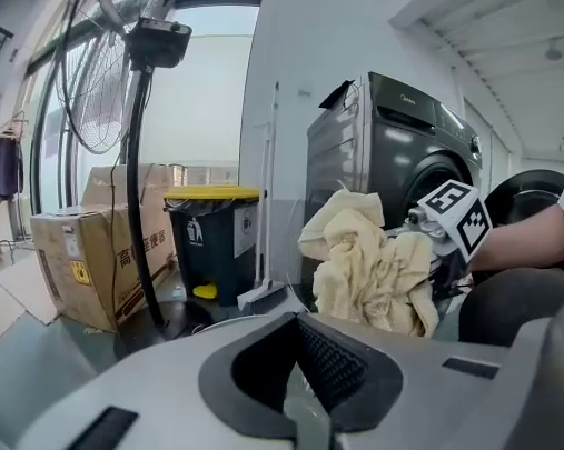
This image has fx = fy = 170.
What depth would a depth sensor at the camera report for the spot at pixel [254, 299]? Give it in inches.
24.9 inches.
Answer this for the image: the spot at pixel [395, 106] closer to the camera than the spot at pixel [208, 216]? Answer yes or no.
Yes.
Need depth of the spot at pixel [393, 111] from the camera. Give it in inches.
11.6 inches.
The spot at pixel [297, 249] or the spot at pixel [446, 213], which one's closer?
The spot at pixel [446, 213].
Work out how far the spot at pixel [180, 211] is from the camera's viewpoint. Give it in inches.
23.6 inches.
